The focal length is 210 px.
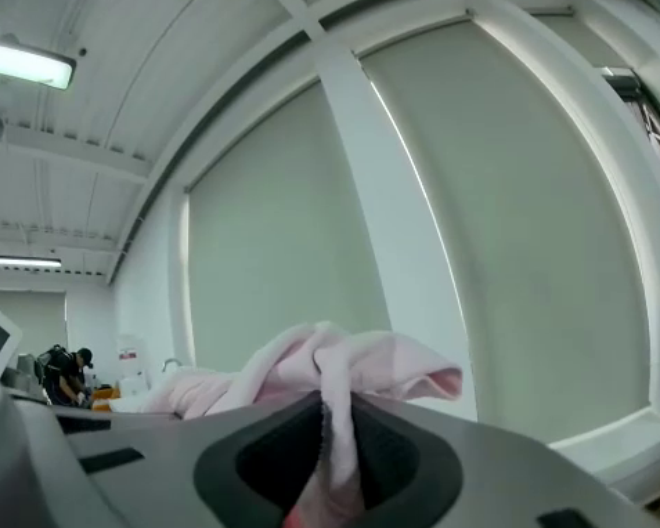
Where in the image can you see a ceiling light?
[0,60]

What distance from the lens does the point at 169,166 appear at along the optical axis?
1801mm

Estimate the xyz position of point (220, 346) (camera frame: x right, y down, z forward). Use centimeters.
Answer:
(-74.7, 54.4, 125.7)

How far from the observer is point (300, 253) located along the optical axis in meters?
1.02

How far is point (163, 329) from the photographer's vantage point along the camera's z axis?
1447 mm

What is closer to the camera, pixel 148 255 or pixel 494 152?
pixel 494 152

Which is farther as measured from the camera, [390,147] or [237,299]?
[237,299]

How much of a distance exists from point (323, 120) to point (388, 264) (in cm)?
96.0

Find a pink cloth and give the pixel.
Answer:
(350, 358)

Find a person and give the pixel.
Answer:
(65, 376)

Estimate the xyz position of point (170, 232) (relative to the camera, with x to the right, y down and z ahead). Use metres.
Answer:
(-1.411, -0.311, 1.620)

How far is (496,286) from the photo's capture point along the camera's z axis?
0.60 metres

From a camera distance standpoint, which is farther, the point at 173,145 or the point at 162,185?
the point at 162,185

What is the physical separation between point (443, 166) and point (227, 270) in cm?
132.5

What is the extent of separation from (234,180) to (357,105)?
1022 millimetres

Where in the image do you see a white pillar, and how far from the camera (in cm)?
(407, 228), 64.5 cm

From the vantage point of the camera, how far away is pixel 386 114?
2.475 feet

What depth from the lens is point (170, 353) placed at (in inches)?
52.84

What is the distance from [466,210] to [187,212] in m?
2.21

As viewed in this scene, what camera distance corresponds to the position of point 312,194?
3.429 ft

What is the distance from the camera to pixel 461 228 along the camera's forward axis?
0.69 metres
